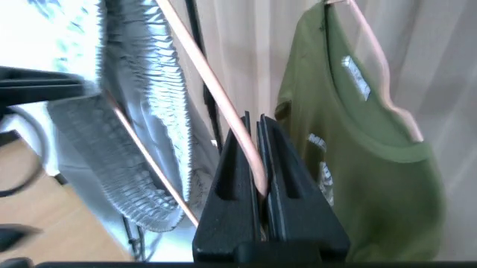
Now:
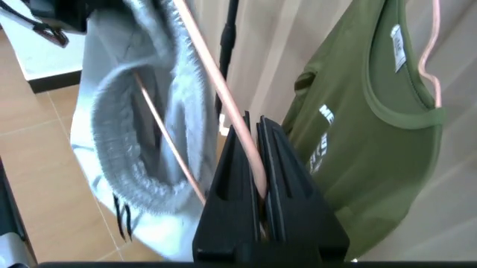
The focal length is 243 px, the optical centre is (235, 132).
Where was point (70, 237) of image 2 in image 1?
out of view
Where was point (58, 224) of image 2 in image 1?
out of view
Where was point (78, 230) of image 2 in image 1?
out of view
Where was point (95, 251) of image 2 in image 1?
out of view
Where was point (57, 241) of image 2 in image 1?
out of view
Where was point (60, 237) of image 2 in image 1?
out of view
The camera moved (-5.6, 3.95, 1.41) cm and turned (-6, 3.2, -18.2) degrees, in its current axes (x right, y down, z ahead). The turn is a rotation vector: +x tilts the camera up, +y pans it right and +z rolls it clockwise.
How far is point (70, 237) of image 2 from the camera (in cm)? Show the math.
In image 1: out of view, so can't triangulate
Depth ≈ 96.9 cm
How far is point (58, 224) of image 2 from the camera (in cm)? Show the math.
In image 1: out of view, so can't triangulate
Depth ≈ 99.4 cm
